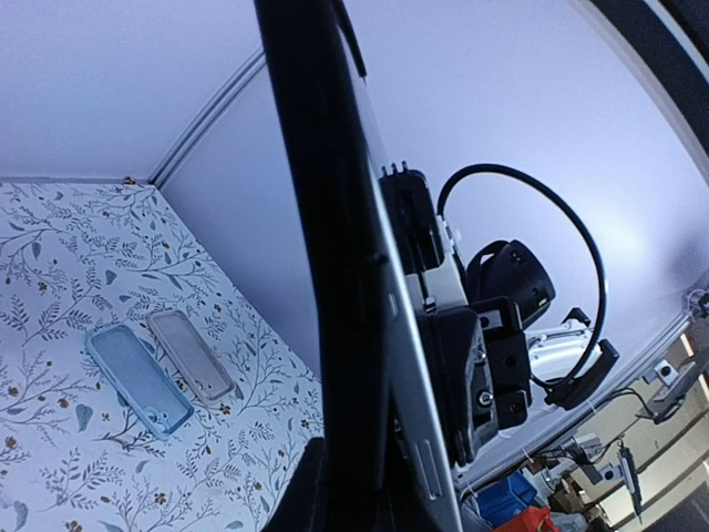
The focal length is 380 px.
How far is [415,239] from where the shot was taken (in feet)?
0.59

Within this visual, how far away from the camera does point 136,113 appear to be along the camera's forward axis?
0.56m

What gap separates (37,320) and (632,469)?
39.98 inches

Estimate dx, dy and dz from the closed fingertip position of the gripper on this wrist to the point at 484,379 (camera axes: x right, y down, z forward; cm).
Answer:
(6.3, 0.4, 7.2)

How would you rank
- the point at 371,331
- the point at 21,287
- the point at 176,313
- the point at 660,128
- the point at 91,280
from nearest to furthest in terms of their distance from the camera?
the point at 371,331
the point at 21,287
the point at 91,280
the point at 176,313
the point at 660,128

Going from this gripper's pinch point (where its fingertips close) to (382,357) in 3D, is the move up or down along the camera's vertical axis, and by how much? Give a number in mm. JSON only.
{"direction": "up", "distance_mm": 37}

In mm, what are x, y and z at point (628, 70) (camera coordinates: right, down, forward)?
(585, -401, 578)

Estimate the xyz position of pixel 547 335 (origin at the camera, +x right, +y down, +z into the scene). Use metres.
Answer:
(0.212, 0.080, 0.364)

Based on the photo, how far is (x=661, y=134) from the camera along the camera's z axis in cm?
58.3

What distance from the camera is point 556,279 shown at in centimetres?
66.9

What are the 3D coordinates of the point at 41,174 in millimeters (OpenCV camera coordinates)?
(-504, -140, 461)

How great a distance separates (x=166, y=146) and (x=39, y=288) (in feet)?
1.54

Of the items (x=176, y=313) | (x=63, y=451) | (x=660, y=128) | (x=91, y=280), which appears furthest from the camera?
(x=660, y=128)

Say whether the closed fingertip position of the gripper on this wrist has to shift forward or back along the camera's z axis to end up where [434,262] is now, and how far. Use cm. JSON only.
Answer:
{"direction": "forward", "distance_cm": 9.0}

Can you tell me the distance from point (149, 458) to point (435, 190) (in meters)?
0.62

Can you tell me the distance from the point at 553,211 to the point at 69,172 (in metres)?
0.89

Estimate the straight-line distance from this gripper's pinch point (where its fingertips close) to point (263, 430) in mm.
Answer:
469

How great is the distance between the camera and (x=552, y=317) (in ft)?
2.23

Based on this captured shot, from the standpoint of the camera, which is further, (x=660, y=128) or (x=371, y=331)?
(x=660, y=128)

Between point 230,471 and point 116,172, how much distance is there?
59.1 centimetres

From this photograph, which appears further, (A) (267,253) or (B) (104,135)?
(A) (267,253)

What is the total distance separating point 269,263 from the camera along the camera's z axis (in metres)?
0.76

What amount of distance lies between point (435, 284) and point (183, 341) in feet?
1.41

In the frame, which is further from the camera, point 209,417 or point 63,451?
point 209,417

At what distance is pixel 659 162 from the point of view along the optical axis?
59.2 centimetres

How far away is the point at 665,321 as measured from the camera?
633 mm

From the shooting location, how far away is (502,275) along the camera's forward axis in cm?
25.3
